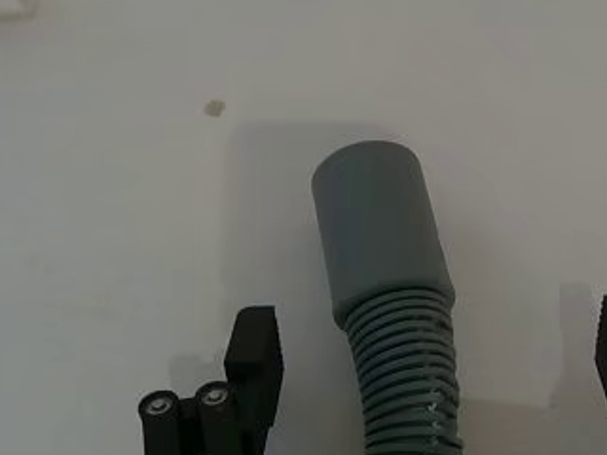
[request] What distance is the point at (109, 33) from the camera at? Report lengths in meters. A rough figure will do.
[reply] 0.22
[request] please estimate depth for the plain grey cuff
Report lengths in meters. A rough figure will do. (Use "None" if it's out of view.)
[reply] 0.16
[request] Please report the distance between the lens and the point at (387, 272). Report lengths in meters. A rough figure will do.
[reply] 0.15
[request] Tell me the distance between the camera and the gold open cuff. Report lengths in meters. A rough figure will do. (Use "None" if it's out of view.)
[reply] None
